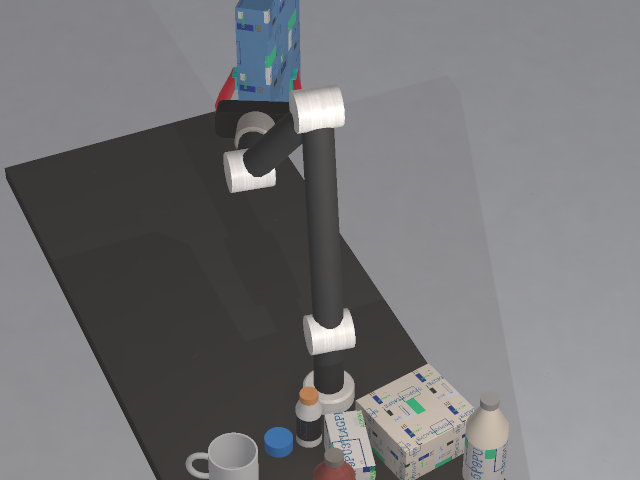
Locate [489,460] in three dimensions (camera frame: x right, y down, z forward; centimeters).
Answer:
(26.2, 34.1, 303.3)

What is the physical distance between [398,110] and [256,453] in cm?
195.3

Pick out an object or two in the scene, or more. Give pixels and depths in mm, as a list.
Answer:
- cylinder (278, 442): 3157 mm
- box (267, 48): 3258 mm

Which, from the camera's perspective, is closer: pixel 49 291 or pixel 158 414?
pixel 158 414

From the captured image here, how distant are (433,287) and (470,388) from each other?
318 mm

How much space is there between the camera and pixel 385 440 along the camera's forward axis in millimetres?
3115

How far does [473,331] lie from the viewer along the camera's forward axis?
4.300 metres

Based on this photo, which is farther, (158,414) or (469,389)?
(469,389)

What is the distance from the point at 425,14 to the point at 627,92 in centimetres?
59.7

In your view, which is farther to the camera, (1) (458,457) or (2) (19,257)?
(2) (19,257)

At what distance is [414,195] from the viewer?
4.637 metres

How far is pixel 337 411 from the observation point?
3.223 meters

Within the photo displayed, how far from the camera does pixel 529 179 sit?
4.681 meters

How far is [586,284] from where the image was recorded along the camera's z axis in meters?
4.412

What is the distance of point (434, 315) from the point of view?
433.7 centimetres

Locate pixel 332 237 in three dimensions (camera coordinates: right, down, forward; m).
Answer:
(0.019, -0.004, 3.041)

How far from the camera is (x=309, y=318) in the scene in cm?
313.2

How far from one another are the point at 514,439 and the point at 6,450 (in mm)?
1050
